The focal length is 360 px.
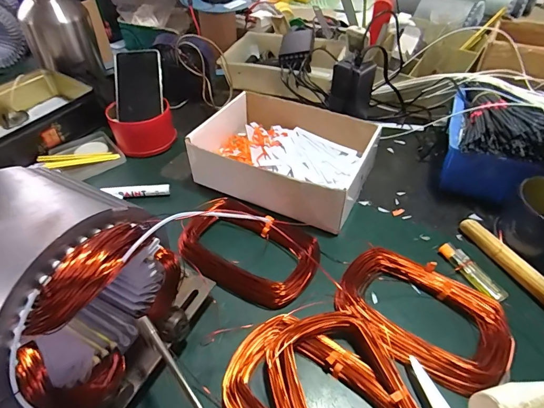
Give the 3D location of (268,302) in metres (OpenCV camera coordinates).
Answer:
(-0.004, 0.112, 0.405)

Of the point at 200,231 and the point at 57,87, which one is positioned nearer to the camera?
the point at 200,231

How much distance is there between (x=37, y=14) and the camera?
0.650 m

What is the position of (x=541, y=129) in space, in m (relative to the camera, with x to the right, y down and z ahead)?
(0.332, -0.092, 0.439)

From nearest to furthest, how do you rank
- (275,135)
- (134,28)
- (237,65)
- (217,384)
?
(217,384)
(275,135)
(237,65)
(134,28)

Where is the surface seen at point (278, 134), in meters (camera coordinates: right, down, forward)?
(0.010, -0.115, 0.590)

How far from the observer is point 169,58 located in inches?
27.03

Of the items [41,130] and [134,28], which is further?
[134,28]

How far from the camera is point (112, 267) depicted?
0.233 metres

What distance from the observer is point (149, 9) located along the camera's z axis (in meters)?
0.894

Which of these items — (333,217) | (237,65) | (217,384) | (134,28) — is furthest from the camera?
(134,28)

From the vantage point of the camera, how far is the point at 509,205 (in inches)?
19.34

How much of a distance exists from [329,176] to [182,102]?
378 millimetres

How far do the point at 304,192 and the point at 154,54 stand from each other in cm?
38.9

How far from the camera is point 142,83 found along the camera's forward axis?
652 millimetres

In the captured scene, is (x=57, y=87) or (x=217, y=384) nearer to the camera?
(x=217, y=384)

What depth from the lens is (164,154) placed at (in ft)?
2.033

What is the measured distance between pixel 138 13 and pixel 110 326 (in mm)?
847

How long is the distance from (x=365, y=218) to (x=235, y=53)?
1.642 ft

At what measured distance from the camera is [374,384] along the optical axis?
1.096 feet

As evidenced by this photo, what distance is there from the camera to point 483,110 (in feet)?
1.701

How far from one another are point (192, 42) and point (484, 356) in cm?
65.7

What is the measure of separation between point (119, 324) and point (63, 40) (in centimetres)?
63.5
